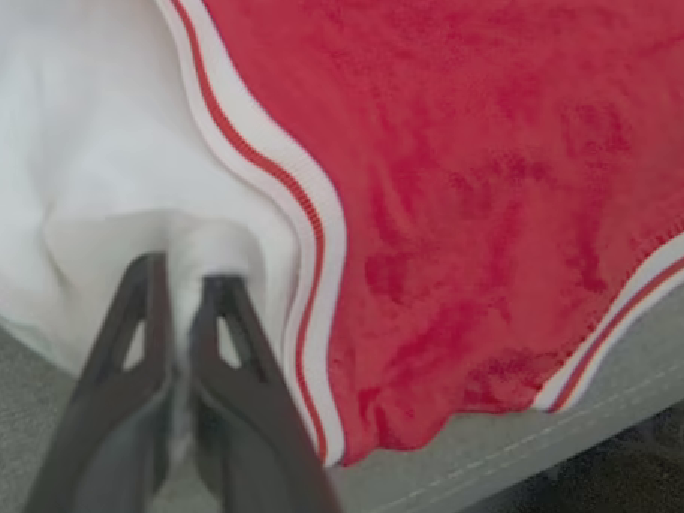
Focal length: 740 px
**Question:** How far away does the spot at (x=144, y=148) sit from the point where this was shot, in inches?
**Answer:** 5.6

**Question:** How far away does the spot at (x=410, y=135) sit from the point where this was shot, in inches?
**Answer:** 7.4

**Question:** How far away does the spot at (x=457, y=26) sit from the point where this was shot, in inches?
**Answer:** 7.8

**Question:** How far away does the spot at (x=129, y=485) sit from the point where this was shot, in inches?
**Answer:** 2.6

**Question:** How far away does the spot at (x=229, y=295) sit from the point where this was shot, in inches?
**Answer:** 3.6

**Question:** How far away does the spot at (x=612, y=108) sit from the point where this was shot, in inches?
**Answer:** 8.7

